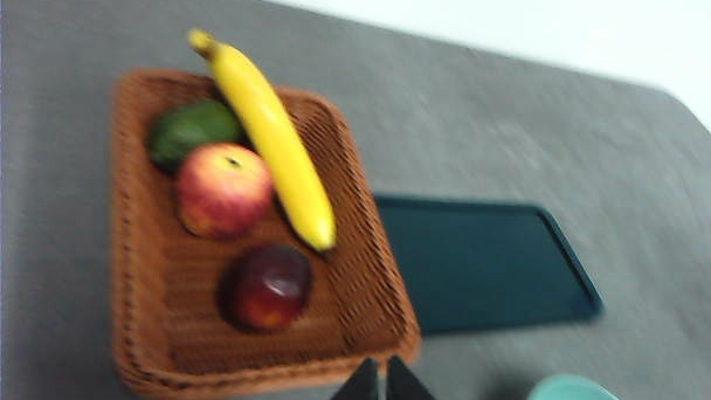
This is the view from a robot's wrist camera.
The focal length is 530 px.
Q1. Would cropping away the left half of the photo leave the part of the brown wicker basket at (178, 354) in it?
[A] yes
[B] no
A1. [B] no

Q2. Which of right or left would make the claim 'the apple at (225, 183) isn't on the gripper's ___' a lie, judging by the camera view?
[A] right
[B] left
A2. [B] left

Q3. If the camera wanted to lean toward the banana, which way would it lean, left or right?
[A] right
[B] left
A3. [B] left

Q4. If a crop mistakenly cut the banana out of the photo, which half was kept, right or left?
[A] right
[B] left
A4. [A] right

